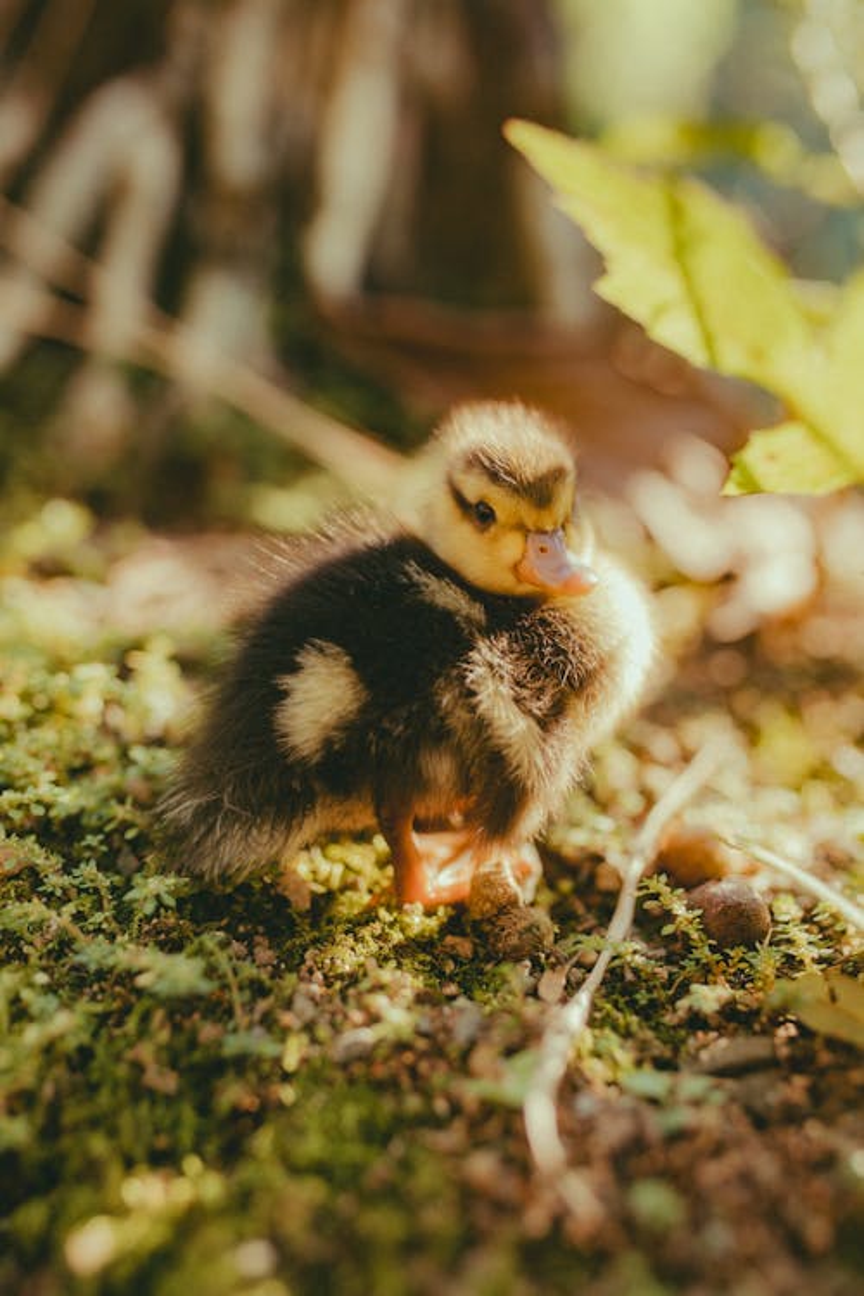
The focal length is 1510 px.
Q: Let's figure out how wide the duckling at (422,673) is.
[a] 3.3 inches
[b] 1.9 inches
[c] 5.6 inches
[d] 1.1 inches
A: a
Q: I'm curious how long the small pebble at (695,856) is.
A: 0.8 inches
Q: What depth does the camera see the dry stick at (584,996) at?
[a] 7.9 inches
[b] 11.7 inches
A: b
